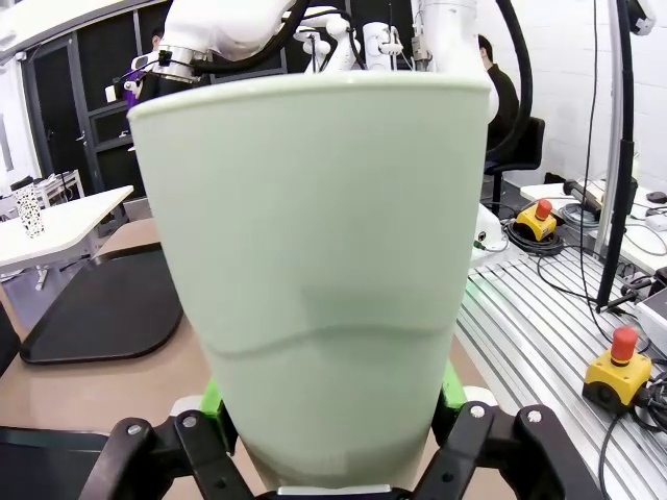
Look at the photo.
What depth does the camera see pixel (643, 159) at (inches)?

67.3

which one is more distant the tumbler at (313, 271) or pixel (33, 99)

pixel (33, 99)

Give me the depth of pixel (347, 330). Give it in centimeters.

7.5

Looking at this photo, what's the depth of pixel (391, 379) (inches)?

3.3

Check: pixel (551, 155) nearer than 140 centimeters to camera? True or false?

false

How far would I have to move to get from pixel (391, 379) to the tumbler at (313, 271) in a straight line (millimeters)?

35

